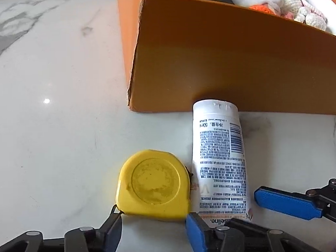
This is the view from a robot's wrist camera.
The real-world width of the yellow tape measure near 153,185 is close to 52 millimeters.
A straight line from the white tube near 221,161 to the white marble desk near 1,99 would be 216 millimeters long.
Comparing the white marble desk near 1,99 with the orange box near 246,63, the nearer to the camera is the orange box.
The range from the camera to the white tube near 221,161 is 183 millimeters.
